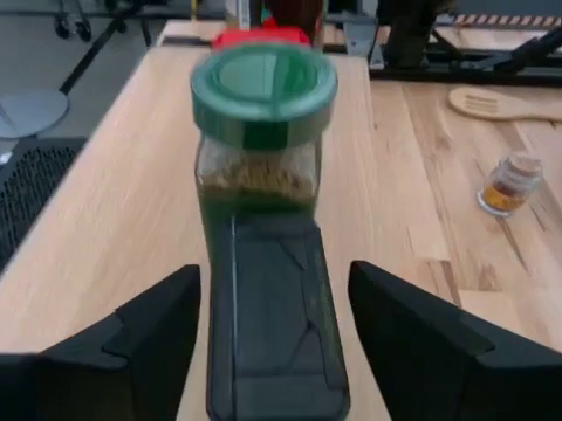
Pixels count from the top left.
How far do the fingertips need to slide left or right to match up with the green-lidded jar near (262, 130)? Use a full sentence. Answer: The off-center distance of the green-lidded jar near (262, 130) from the gripper centerline is 0.2 in left.
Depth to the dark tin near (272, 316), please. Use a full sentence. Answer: The depth of the dark tin near (272, 316) is 3.4 in.
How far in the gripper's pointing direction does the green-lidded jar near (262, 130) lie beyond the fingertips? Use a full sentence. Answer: Counting only the direction the gripper points, the green-lidded jar near (262, 130) is ahead of the jaw tips by 0.4 in.
